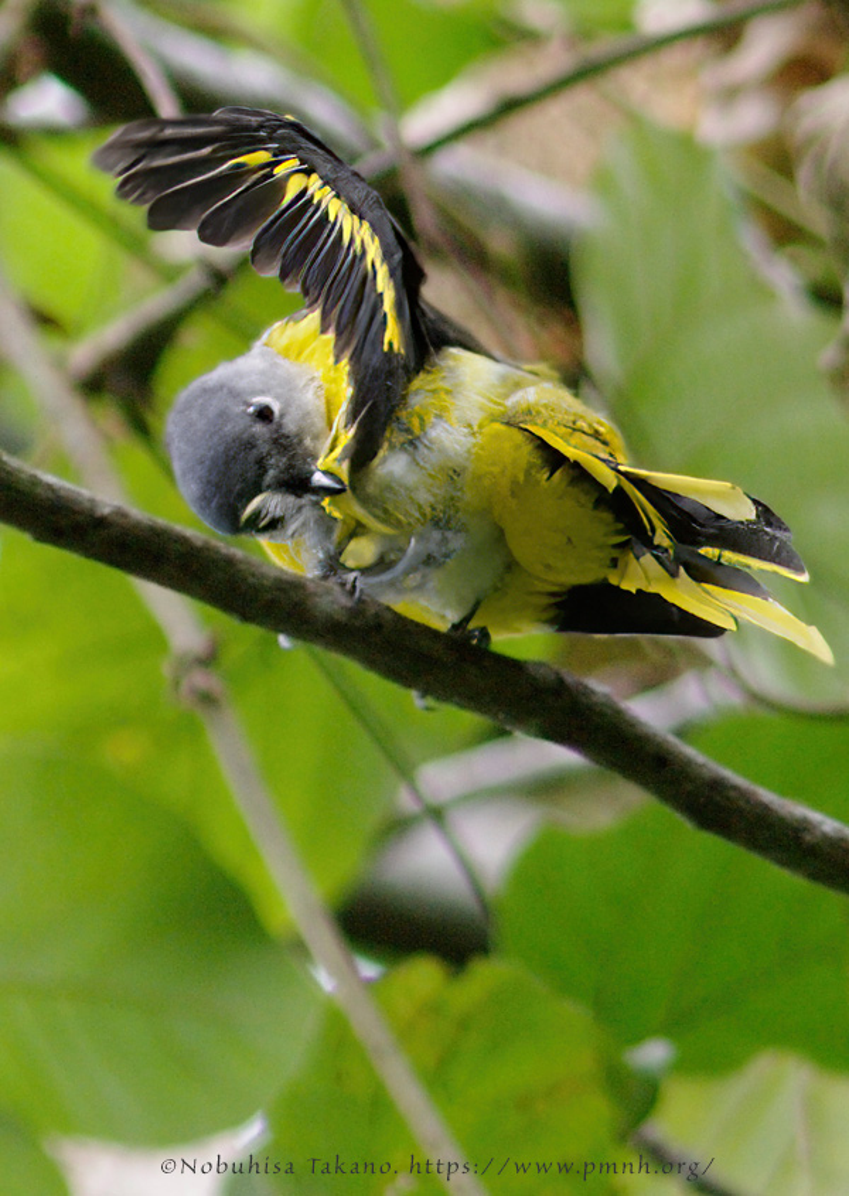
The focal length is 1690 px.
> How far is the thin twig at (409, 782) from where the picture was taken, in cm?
26.1
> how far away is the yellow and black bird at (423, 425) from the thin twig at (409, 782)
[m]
0.058
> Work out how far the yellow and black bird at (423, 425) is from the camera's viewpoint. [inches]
9.3
